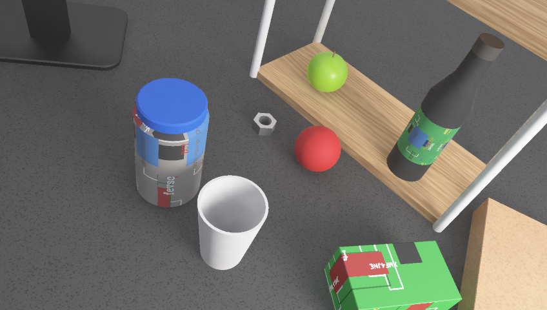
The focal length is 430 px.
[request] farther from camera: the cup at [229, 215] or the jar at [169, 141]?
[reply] The cup.
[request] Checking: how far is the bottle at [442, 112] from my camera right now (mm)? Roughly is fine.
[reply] About 548 millimetres.
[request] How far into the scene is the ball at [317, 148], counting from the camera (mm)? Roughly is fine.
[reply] About 590 millimetres.
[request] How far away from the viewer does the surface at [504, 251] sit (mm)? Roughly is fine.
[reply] About 562 millimetres.
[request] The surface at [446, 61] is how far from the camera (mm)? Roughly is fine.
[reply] About 920 millimetres.
